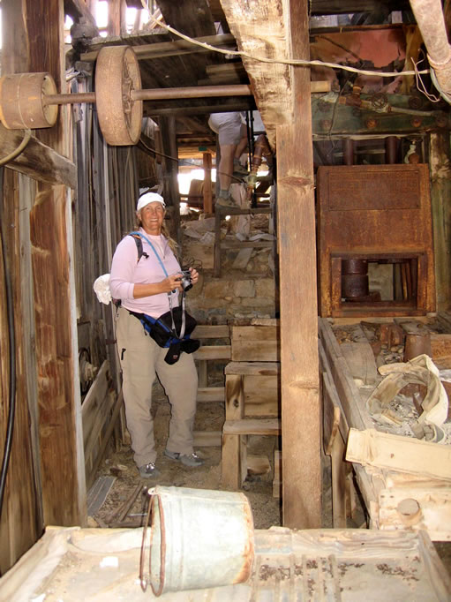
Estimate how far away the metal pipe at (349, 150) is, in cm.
448.4
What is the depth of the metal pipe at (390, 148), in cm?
442.6
